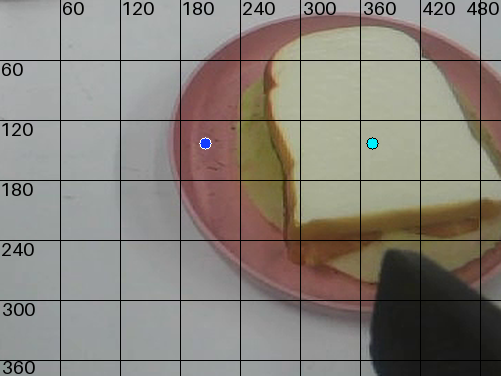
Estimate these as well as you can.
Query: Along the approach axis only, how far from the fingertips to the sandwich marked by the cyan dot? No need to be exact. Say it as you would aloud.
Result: twenty-three centimetres
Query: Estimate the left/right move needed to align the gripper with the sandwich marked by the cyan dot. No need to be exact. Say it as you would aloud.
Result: right by eleven centimetres
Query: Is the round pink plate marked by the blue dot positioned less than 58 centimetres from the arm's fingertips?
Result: yep
